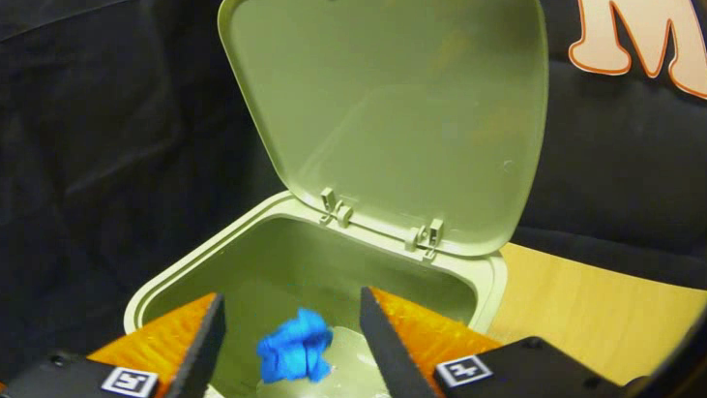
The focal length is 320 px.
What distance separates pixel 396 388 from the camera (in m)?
0.100

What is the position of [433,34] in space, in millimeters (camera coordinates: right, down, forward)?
(48, -96, 145)

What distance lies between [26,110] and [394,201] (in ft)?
2.447

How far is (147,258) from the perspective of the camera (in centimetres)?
73.7

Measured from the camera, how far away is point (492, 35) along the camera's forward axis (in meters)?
0.129

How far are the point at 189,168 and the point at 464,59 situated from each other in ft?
2.673

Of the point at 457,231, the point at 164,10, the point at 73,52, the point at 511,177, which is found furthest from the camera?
the point at 164,10

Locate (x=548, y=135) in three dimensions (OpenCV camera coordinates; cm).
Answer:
(36.7, -12.1, 49.4)

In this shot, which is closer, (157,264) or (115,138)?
(115,138)

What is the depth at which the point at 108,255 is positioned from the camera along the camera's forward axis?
63.7 cm

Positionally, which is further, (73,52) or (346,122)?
(73,52)

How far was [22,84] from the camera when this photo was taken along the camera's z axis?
34.4cm

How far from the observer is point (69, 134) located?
48.0 cm

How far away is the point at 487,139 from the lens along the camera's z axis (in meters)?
0.168

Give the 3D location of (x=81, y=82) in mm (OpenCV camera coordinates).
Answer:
(-583, -296, 467)

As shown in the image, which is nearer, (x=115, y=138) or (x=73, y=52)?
(x=73, y=52)

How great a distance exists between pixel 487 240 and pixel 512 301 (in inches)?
14.90

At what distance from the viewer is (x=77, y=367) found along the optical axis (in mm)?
52

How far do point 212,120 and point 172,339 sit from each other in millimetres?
843

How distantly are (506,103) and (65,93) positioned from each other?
0.781m

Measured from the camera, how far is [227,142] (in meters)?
0.870

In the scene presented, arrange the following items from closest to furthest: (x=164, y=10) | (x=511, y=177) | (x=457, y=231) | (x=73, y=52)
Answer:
1. (x=511, y=177)
2. (x=457, y=231)
3. (x=73, y=52)
4. (x=164, y=10)

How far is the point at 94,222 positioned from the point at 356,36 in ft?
2.548
